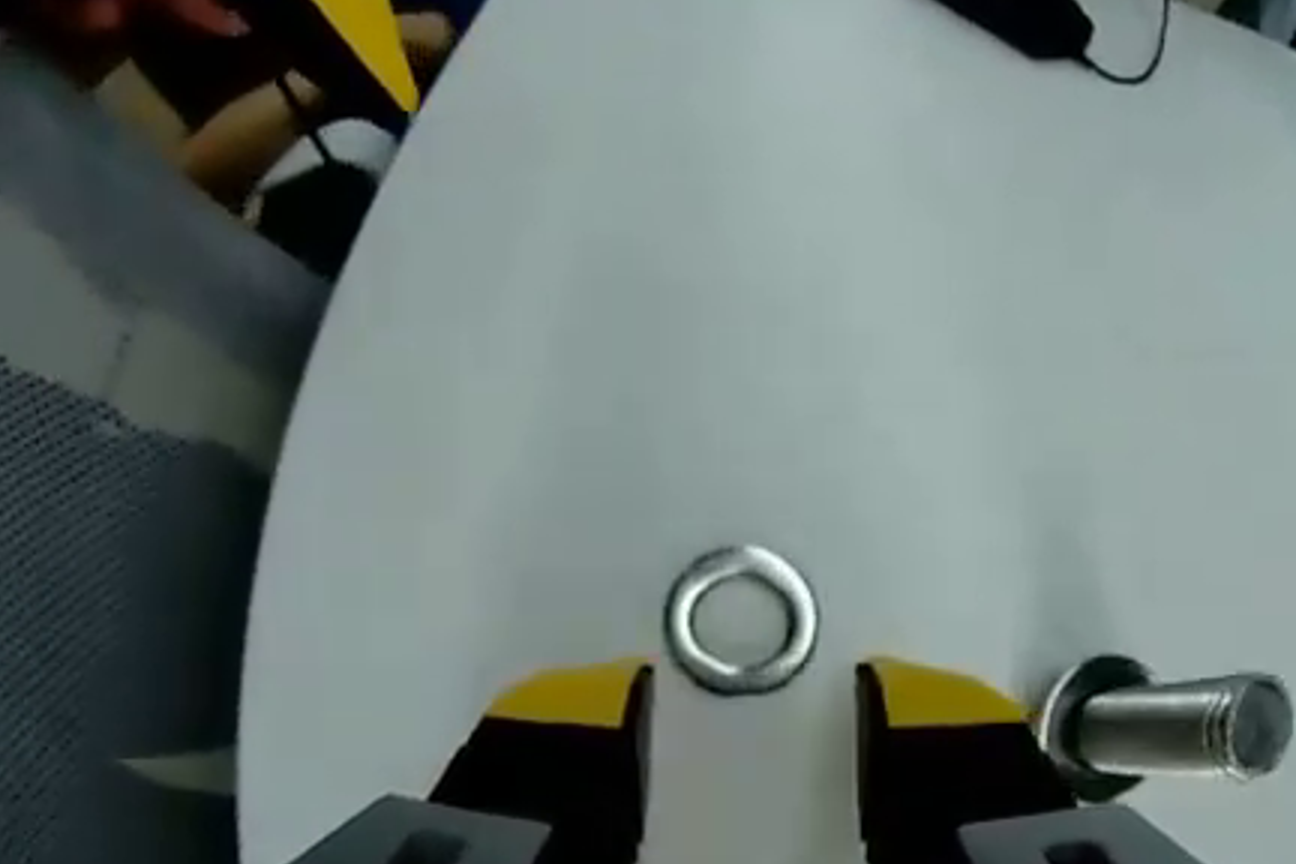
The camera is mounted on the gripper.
The metal washer at 745,562 width? Roughly 0.035 m.
Please report the distance between the lens and the metal washer at 745,562. Roughly 0.147 m.
